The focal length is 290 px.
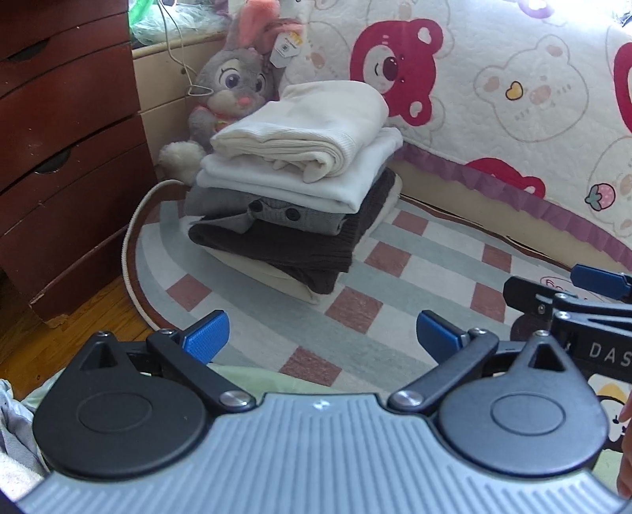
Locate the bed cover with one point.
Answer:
(493, 98)

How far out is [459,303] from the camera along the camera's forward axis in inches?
18.36

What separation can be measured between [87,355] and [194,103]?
2.398 ft

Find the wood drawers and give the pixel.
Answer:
(67, 138)

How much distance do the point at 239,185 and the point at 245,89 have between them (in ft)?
1.21

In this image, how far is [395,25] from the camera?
0.48 metres

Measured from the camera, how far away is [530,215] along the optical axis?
0.53 metres

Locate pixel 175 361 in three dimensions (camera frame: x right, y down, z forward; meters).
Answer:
(-0.042, 0.033, 0.074)

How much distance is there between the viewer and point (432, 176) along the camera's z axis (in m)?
0.64

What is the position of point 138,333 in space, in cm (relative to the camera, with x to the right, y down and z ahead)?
(-29.3, 13.8, 39.7)

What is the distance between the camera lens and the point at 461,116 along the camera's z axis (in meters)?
0.51

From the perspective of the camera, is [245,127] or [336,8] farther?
[336,8]

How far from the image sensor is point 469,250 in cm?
56.6

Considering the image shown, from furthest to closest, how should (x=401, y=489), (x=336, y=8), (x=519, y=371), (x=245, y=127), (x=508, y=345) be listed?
(x=336, y=8) → (x=245, y=127) → (x=508, y=345) → (x=519, y=371) → (x=401, y=489)

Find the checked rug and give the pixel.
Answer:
(395, 277)

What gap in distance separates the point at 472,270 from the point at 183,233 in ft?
1.93

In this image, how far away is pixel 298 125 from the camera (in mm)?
371

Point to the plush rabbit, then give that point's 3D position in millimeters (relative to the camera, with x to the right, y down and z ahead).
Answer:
[233,87], at (-202, -378, 601)

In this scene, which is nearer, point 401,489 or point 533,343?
point 401,489

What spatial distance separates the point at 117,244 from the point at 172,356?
513 mm

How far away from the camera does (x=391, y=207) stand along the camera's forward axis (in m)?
0.63
